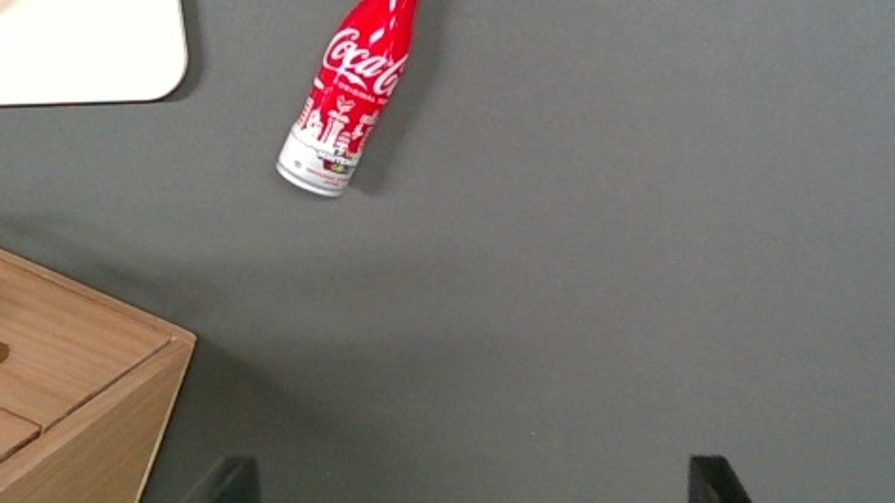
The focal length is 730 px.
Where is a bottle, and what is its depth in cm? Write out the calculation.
Position in the image: (371, 44)
Opposite edges: (328, 48), (396, 81)
Span in pixels = sqrt((396 - 328)**2 + (81 - 48)**2) = 76 px
Physical span ~ 5.0 cm
Distance = focal length * physical span / span in pixels = 730 * 5.0 / 76 = 48.0 cm
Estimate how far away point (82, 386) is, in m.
0.479
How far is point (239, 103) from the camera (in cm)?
55.1
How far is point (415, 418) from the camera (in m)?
0.604
